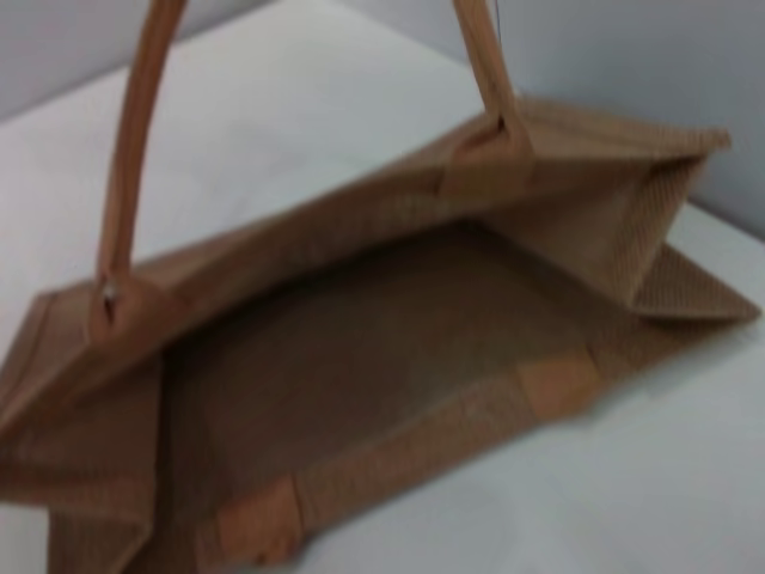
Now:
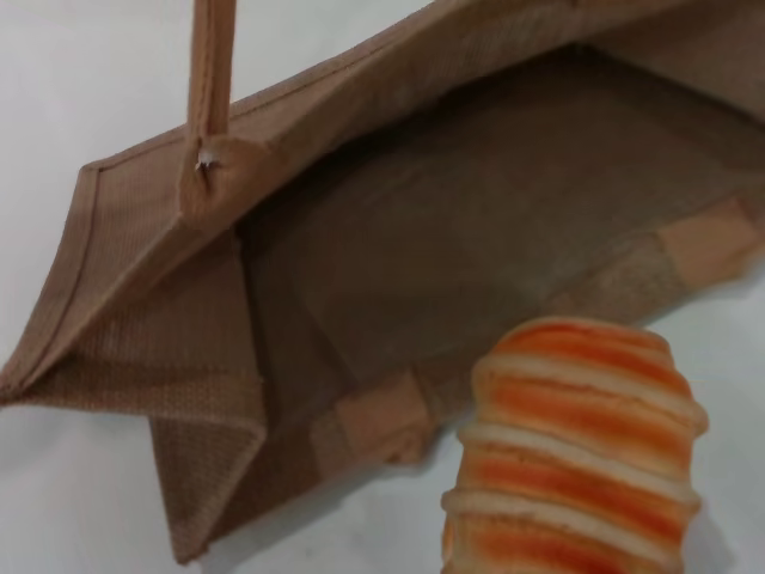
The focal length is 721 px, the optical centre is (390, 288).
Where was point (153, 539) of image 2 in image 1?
out of view
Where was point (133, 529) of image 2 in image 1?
out of view
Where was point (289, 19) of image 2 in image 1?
[240, 180]
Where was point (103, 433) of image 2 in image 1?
[28, 530]
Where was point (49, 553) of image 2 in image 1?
out of view
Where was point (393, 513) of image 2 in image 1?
out of view
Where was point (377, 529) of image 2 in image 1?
out of view
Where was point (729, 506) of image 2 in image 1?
out of view
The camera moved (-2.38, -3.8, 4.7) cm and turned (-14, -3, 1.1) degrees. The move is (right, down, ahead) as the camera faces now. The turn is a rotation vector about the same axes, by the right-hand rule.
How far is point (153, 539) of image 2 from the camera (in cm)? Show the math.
Match in image 1: out of view, so can't triangulate
Depth ≈ 31.3 cm
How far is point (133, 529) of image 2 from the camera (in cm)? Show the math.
Match in image 1: out of view, so can't triangulate
Depth ≈ 31.8 cm
